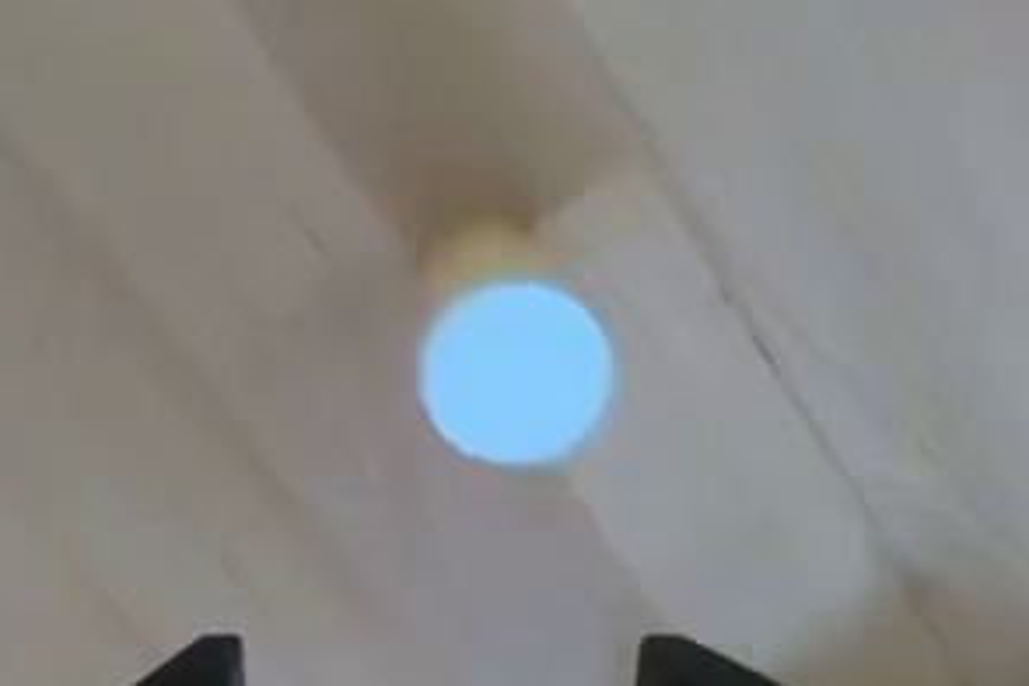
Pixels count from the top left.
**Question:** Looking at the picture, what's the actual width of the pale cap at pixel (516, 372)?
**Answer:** I'd put it at 1.1 inches.

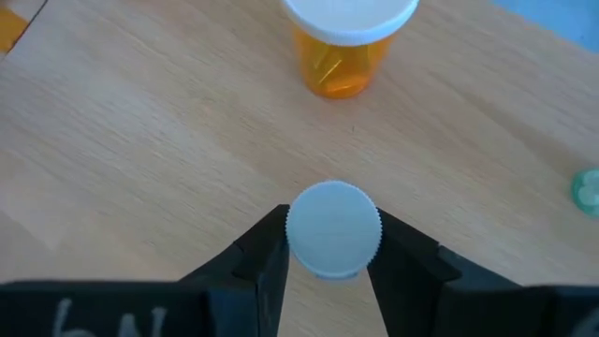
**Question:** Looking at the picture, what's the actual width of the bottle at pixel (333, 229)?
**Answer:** I'd put it at 1.1 inches.

